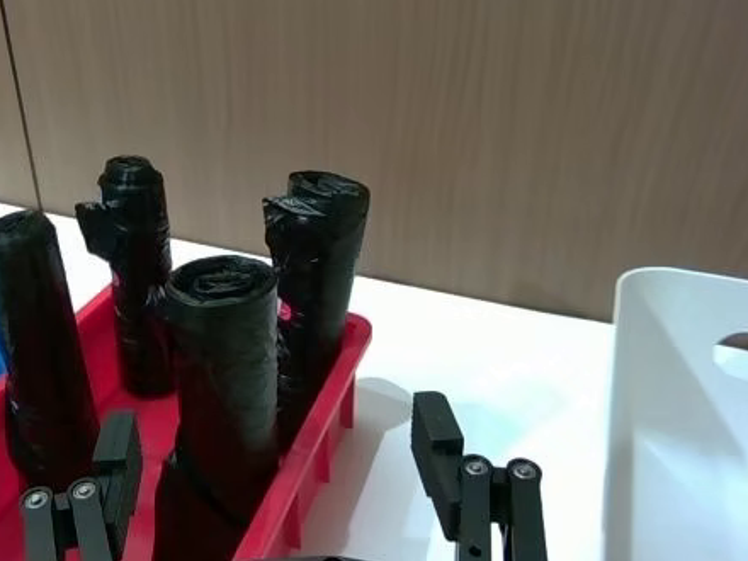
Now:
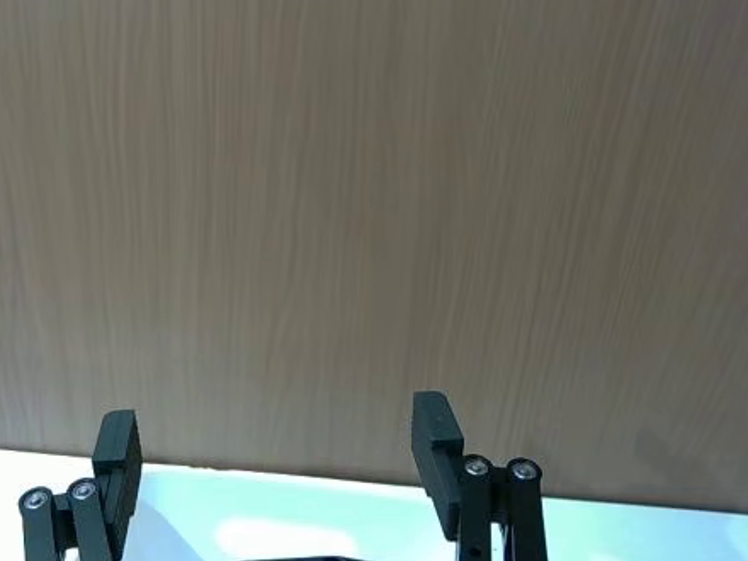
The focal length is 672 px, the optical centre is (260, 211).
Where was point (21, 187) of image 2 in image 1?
[502, 18]
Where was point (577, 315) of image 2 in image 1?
out of view
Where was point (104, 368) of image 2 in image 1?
[544, 210]
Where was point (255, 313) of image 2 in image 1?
[736, 155]
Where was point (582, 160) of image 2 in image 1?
out of view
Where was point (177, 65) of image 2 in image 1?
out of view
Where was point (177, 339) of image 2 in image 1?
[634, 182]
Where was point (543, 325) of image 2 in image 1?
out of view
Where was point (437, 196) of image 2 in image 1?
out of view
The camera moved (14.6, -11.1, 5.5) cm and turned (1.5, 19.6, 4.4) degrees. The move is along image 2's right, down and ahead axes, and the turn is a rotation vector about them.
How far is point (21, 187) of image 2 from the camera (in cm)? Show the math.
Same point in image 1: (502, 18)
Lens distortion: small
Without the rotation = (502, 18) rotated by (-1.5, -19.6, -4.4) degrees = (248, 39)
Parallax in x = 248 − 21 = 227 px
Pixels from centre = 248 − 260 = -12 px
Depth = (focal length × move right − pixels from centre × move ahead) ÷ parallax = (672 × 14.6 − (-12) × 5.5) ÷ 227 = (9811.2 − (-66)) ÷ 227 = 9877.2 ÷ 227 = 43.5 cm
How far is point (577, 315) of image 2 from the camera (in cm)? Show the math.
Same point in image 1: out of view, so can't triangulate
Depth ≈ 42.6 cm
